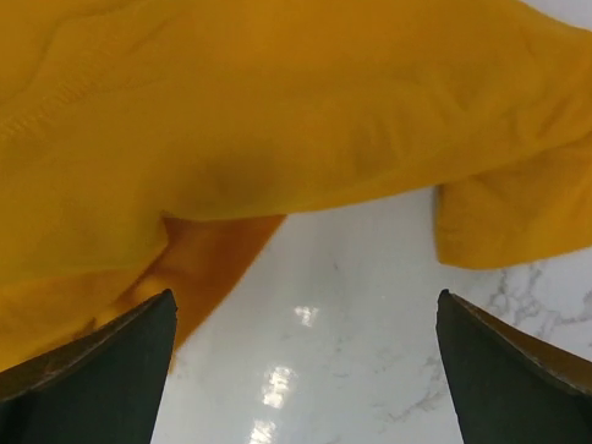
Identify whichever of the surface at 185,223 and the surface at 439,206 lies farther from the camera.

The surface at 439,206

Which has more distance from the camera: the surface at 131,425 or the surface at 323,422?

The surface at 323,422

Work out how far the surface at 403,239 is from the camera's viewpoint.

About 234 mm

How far from the camera would you say the surface at 154,284 is?

About 194 mm

What's the distance from my viewpoint to the surface at 575,157?

About 218 mm

